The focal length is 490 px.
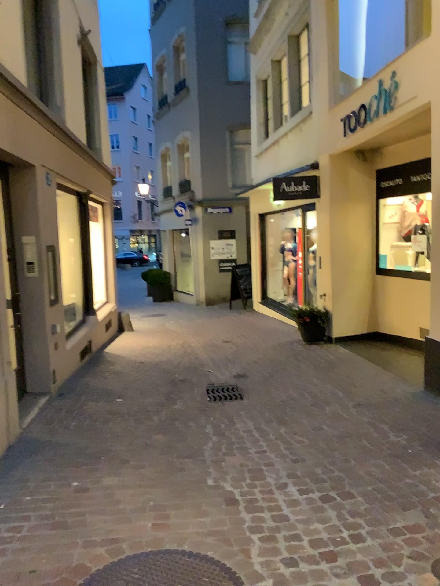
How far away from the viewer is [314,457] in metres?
3.30

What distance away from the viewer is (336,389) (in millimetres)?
4727

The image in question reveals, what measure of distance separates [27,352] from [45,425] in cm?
63

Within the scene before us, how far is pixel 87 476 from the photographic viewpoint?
3.09m

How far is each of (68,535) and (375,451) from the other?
6.76 ft

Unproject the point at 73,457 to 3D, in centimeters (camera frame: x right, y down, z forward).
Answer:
(-101, 119, 338)

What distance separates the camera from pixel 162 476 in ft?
10.1

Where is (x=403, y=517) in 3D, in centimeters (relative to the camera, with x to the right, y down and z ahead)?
(95, 119, 251)

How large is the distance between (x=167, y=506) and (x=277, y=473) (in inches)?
30.0

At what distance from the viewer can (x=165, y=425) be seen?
4.02 metres

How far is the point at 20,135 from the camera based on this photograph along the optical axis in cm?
438

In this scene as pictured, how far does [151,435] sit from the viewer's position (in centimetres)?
380

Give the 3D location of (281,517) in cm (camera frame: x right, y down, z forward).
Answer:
(33, 122, 256)

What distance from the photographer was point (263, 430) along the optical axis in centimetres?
388

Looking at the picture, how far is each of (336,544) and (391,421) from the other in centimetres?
178

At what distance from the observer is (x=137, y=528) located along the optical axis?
8.12 ft
